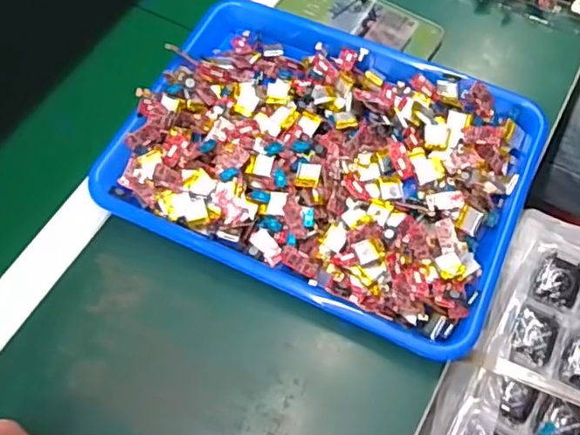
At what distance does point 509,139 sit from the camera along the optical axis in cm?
49.8

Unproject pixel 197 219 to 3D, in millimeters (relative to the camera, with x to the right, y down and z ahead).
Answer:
(-72, 1, 471)

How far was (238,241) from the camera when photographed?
0.467m

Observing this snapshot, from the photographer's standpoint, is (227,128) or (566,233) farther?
(566,233)

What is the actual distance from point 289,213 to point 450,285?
13.5 centimetres

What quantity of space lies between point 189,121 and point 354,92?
144 millimetres

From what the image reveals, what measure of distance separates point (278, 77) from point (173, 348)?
0.257 metres

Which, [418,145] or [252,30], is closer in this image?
[418,145]

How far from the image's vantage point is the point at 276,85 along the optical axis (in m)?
0.535

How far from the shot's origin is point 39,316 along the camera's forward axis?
467mm

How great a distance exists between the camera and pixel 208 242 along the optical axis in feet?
1.550

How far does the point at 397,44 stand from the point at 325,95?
0.100 meters

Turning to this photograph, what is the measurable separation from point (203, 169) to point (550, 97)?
343mm

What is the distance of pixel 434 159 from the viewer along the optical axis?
1.581 feet

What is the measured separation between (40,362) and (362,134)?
30.2 cm

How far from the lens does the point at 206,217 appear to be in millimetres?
470

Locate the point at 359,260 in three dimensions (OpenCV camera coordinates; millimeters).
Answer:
(53, 31, 444)

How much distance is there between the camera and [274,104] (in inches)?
20.66

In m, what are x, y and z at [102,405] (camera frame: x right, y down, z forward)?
(-0.137, 0.138, 0.450)

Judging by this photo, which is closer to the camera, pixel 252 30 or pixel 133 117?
pixel 133 117

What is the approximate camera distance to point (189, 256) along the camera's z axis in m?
0.488
